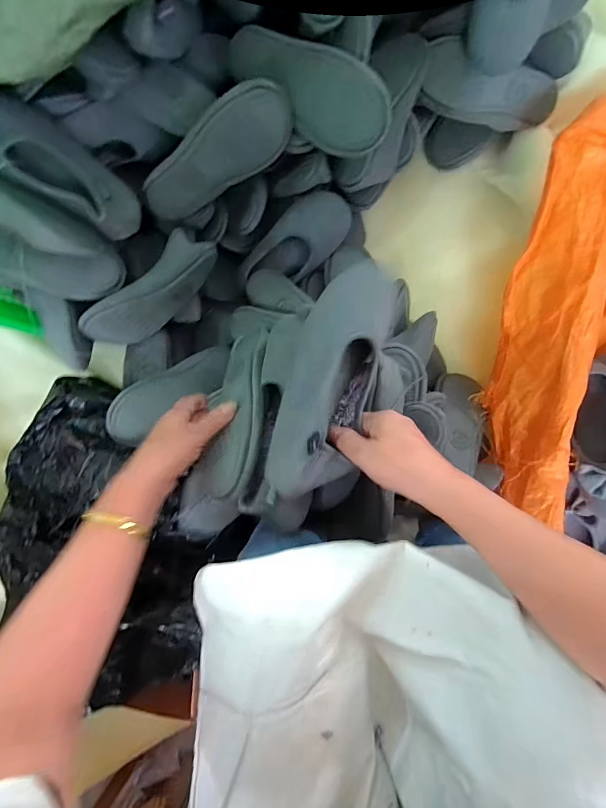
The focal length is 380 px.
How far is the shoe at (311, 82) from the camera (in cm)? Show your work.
Edges: (244, 26), (381, 140)
Physical span across the view: about 24.8 cm
Apparent span = sqrt((381 - 244)^2 + (140 - 26)^2) = 178 px
Distance = focal length * physical span / apparent span = 380 * 24.8 / 178 = 52.9 cm
